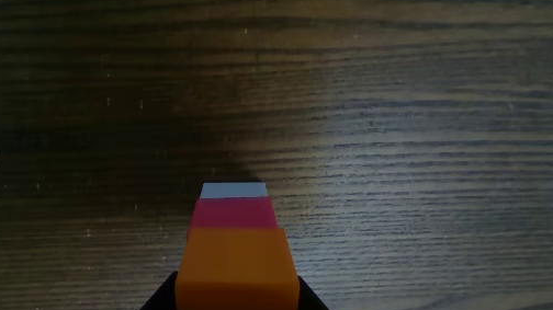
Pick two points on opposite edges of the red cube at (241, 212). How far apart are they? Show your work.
Actual size ~ 2.5 cm
Endpoints: (193, 213), (273, 212)
Size in pixels = sqrt((273 - 193)**2 + (213 - 212)**2) = 80 px
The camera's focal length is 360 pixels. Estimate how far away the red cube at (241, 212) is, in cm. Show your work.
Distance = focal length * actual size / size in pixels = 360 * 2.5 / 80 = 11.2 cm
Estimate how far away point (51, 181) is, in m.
0.149
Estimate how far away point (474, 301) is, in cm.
16.4
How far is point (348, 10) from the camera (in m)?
0.132
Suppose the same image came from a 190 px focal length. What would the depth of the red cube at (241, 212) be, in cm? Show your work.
Distance = focal length * actual size / size in pixels = 190 * 2.5 / 80 = 5.9 cm
